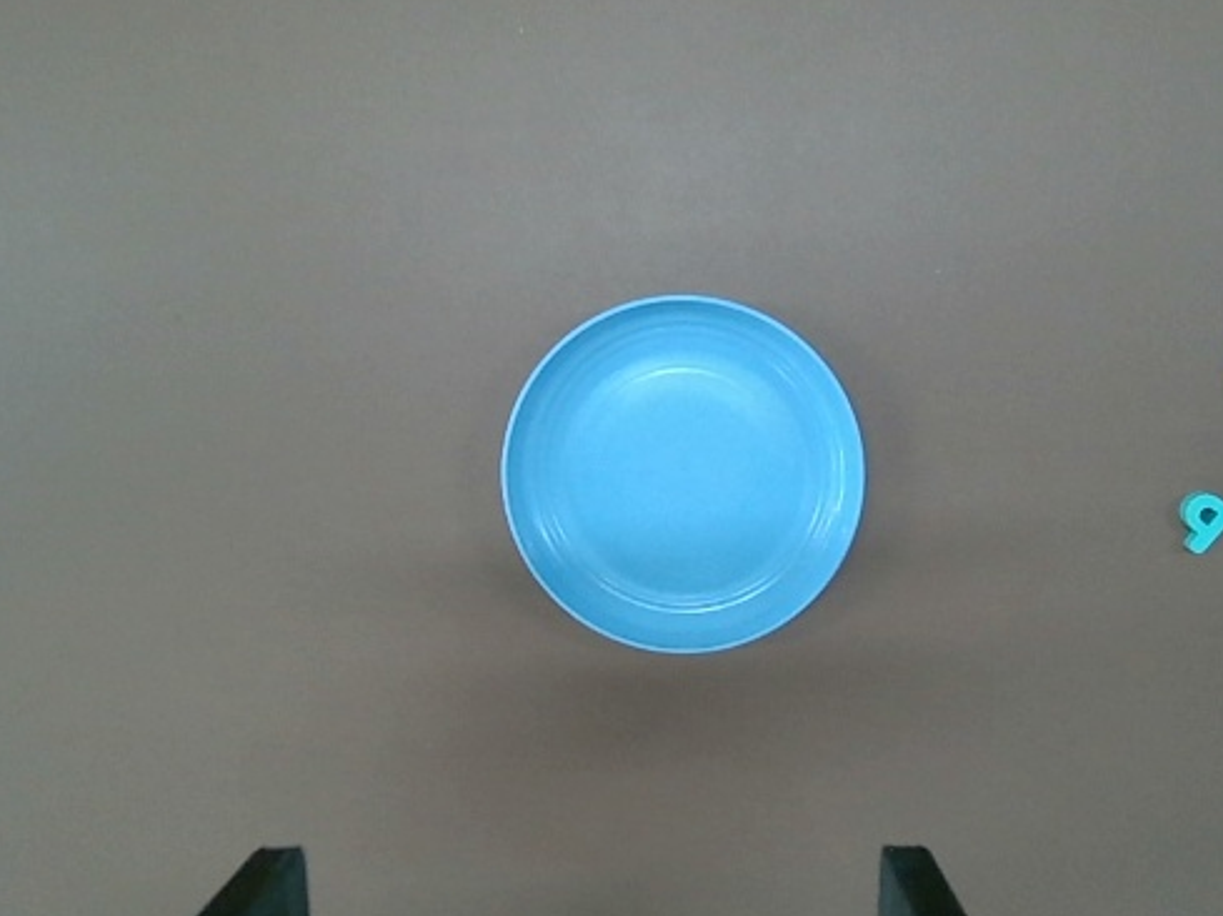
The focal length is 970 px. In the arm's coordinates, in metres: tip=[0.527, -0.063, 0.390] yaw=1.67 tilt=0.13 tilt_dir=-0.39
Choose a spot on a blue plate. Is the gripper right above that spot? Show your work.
Blue plate: pixel (681, 466)
Spot straight below the gripper: (682, 472)
Error right in the image ≈ 0.000 m
Error up in the image ≈ 0.004 m
Image right, in the arm's axes = (cos(yaw), sin(yaw)) = (cos(1.67), sin(1.67)) = (-0.099, 0.995)
Image up, in the arm's axes = (-sin(yaw), cos(yaw)) = (-0.995, -0.099)
Move = error right × image right + error up × image up = 0.000 × (-0.099, 0.995) + 0.004 × (-0.995, -0.099) = (-0.004, 0.000) m
New position = tip + move = (0.527, -0.063) + (-0.004, 0.000) = (0.523, -0.063) m
Distance to move = √((-0.004)² + 0.000²) = 0.004 m
Lined up (within 0.02 m)? 0.004 < 0.02, so yes
